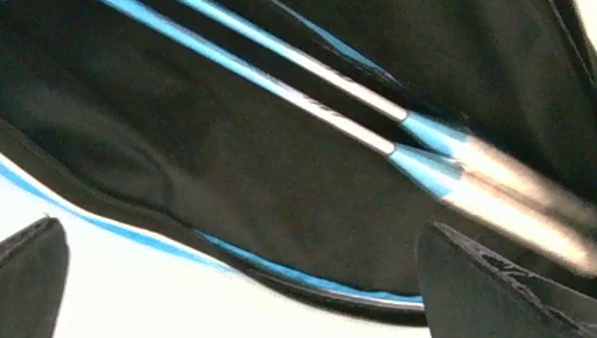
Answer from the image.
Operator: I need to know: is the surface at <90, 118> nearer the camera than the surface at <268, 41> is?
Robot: Yes
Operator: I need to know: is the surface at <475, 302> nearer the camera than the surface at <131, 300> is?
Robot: Yes
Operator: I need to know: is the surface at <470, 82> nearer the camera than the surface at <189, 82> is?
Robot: No
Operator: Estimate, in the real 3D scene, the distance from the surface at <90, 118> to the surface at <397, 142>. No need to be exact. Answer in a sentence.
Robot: distance from the surface at <90, 118> to the surface at <397, 142> is roughly 18 centimetres
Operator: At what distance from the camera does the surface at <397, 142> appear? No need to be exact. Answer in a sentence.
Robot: The surface at <397, 142> is at a depth of 36 centimetres.
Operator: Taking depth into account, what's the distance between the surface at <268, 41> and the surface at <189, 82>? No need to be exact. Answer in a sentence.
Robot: From the surface at <268, 41> to the surface at <189, 82> it is 5 centimetres.
